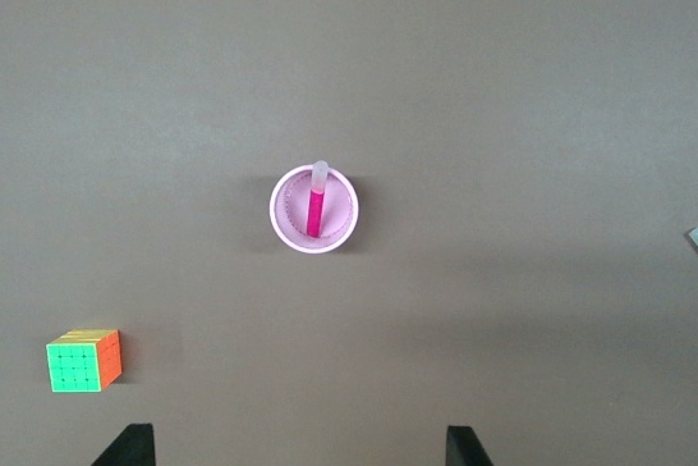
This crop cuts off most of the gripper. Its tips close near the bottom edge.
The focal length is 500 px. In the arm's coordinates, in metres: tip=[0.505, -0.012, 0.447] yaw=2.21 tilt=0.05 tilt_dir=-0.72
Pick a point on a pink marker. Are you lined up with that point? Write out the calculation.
Pink marker: pixel (321, 167)
Spot straight below the gripper: (340, 282)
Error right in the image ≈ -0.013 m
Error up in the image ≈ 0.130 m
Image right, in the arm's axes = (cos(yaw), sin(yaw)) = (cos(2.21), sin(2.21)) = (-0.597, 0.803)
Image up, in the arm's axes = (-sin(yaw), cos(yaw)) = (-0.803, -0.597)
Move = error right × image right + error up × image up = -0.013 × (-0.597, 0.803) + 0.130 × (-0.803, -0.597) = (-0.097, -0.088) m
Target = tip + move = (0.505, -0.012) + (-0.097, -0.088) = (0.408, -0.100) m
Length of the move = √((-0.097)² + (-0.088)²) = 0.131 m
Lined up (within 0.02 m)? 0.131 ≥ 0.02, so no
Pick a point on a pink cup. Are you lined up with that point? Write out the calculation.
Pink cup: pixel (284, 199)
Spot straight below the gripper: (340, 282)
Error right in the image ≈ -0.060 m
Error up in the image ≈ 0.102 m
Image right, in the arm's axes = (cos(yaw), sin(yaw)) = (cos(2.21), sin(2.21)) = (-0.597, 0.803)
Image up, in the arm's axes = (-sin(yaw), cos(yaw)) = (-0.803, -0.597)
Move = error right × image right + error up × image up = -0.060 × (-0.597, 0.803) + 0.102 × (-0.803, -0.597) = (-0.046, -0.109) m
Target = tip + move = (0.505, -0.012) + (-0.046, -0.109) = (0.459, -0.121) m
Length of the move = √((-0.046)² + (-0.109)²) = 0.118 m
Lined up (within 0.02 m)? 0.118 ≥ 0.02, so no
